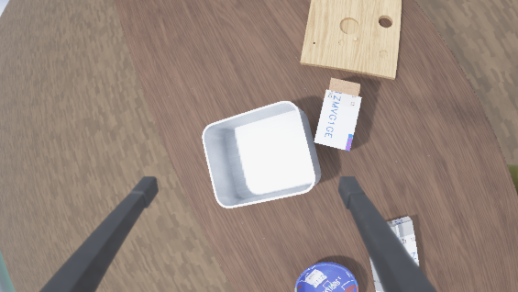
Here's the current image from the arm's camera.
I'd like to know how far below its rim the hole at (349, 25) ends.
1 centimetre

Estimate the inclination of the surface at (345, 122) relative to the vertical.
90°

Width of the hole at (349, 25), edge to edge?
4 centimetres

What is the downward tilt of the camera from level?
71°

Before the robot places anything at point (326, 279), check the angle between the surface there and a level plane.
0°

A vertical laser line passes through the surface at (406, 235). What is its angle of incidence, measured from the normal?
0°

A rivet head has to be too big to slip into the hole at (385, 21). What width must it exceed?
3 centimetres

